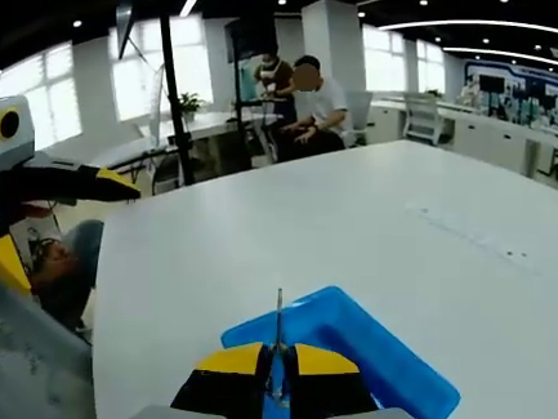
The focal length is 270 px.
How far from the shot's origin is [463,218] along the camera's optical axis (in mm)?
447

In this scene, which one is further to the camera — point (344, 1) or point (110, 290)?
point (344, 1)

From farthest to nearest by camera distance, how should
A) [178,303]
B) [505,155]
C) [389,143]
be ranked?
[505,155] > [389,143] > [178,303]

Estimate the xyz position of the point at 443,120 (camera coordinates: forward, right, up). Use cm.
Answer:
(228.7, 166.9, 89.9)

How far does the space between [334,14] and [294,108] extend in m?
1.963

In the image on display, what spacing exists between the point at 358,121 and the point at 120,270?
207.8cm

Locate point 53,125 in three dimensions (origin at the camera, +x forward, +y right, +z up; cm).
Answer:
(294.5, -342.8, 128.5)

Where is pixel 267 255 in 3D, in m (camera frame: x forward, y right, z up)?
(0.402, -0.017, -0.069)

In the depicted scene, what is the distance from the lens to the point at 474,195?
21.19 inches

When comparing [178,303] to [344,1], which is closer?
[178,303]

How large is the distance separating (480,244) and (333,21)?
3746mm

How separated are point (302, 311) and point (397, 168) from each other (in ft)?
2.061

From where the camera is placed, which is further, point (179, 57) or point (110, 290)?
point (179, 57)

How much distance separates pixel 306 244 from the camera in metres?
0.423

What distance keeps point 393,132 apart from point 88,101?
4233 millimetres

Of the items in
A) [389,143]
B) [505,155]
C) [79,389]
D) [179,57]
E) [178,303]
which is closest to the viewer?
[79,389]

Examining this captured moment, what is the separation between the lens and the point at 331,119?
1.872m

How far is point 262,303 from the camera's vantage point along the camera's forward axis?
31.3 cm

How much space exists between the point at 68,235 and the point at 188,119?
2.261m

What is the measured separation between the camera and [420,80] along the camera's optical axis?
5.069m

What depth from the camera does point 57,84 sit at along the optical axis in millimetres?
2756

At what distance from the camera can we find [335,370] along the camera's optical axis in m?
0.079

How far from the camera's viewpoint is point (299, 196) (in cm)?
59.7
